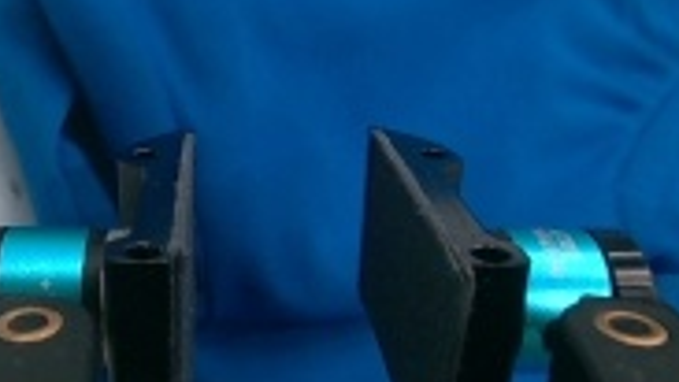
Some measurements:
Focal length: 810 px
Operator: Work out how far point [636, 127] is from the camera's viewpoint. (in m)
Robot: 0.182 meters.
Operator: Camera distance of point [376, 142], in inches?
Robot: 4.0 inches.
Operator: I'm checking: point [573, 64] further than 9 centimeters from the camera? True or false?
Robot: True.
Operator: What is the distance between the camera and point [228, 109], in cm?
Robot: 11.5 centimeters.
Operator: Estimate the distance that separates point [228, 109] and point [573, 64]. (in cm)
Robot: 9.2 centimeters.
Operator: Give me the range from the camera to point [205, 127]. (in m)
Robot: 0.111 meters.
